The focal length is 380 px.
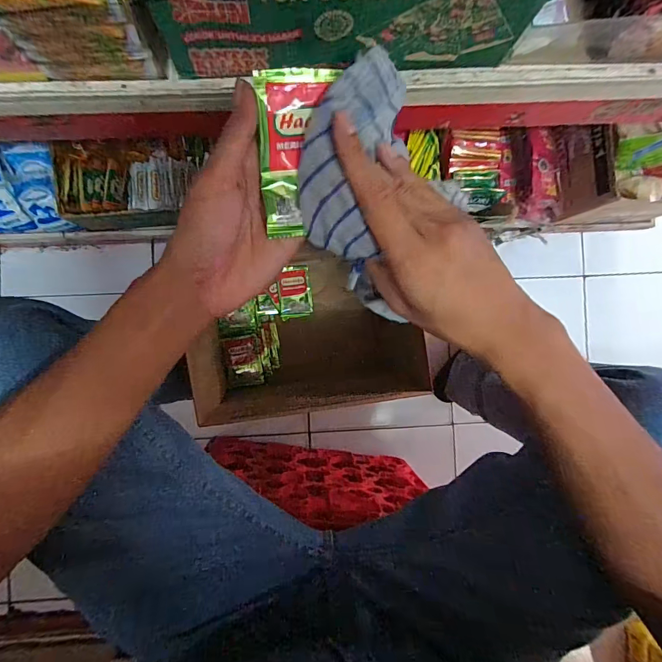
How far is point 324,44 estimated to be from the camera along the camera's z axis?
0.258 metres

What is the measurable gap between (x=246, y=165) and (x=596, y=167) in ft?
2.057

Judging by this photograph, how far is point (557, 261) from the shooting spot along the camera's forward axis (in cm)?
85.8

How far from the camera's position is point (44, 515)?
257 mm

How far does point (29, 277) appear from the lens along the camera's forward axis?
2.501 feet

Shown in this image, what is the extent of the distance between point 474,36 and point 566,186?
0.522 metres

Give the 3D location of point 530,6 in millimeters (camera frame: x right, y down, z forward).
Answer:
(126, -206, 245)

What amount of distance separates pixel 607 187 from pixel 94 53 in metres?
0.689

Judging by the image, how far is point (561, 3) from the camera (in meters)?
0.277

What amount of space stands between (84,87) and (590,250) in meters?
0.921

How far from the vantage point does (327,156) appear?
0.238m

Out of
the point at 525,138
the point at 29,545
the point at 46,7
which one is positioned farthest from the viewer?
the point at 525,138

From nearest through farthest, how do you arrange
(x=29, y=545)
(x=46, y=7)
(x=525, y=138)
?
(x=46, y=7) → (x=29, y=545) → (x=525, y=138)

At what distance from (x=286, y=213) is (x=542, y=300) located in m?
0.804

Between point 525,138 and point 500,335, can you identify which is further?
point 525,138

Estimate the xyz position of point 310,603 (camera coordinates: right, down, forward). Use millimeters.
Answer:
(-20, 253, 366)

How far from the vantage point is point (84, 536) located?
10.98 inches

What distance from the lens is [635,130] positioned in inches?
23.53

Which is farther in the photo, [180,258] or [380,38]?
[380,38]

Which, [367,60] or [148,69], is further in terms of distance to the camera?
[148,69]

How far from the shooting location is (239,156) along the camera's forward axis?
22.2 cm

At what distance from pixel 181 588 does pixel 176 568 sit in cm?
1.5

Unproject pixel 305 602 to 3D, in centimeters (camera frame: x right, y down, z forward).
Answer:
(-2.5, 25.1, 36.5)
